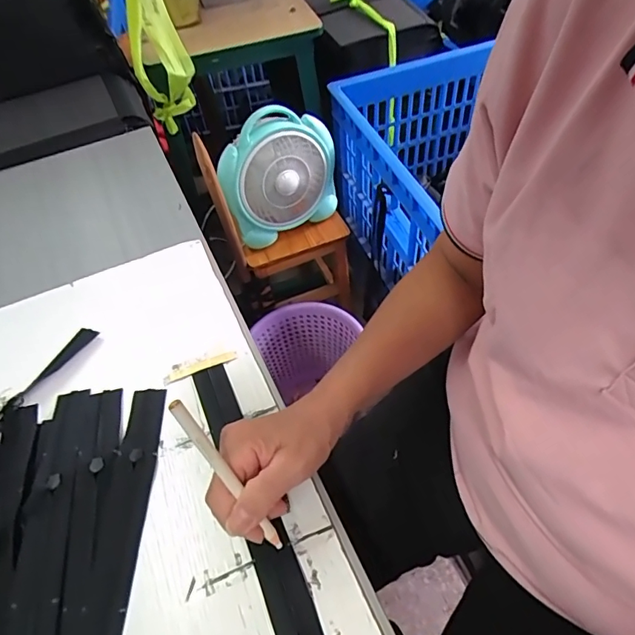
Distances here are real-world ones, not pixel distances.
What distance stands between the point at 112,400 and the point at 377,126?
94.9cm

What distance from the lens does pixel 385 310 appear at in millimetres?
444

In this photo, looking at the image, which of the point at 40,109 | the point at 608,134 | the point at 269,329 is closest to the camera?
the point at 608,134

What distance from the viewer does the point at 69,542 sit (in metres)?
0.365

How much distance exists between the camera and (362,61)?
1.091 meters

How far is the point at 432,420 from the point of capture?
19.44 inches

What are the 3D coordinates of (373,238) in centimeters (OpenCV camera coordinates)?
(12.8, -18.1, 111.9)

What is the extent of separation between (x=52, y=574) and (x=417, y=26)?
122.6 cm

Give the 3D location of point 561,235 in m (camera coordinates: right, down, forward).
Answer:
(0.128, -0.043, 0.257)

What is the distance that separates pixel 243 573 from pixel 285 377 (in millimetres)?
837

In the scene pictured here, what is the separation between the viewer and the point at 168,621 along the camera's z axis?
1.112 ft

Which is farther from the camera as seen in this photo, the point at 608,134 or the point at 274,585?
the point at 274,585

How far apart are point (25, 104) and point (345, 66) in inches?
25.01

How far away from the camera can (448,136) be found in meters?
1.256

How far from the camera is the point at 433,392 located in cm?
48.8

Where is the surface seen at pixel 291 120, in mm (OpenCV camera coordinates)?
(-48, -358, 885)

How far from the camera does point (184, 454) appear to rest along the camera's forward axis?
1.362 ft

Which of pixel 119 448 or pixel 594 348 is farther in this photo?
pixel 119 448

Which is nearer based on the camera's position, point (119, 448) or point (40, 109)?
point (119, 448)

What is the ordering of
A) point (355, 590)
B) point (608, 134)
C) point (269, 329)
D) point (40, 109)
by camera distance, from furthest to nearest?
point (269, 329)
point (40, 109)
point (355, 590)
point (608, 134)

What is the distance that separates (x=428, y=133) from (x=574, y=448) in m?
1.093

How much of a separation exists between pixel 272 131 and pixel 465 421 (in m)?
0.648

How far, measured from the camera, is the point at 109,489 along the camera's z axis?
0.392 m
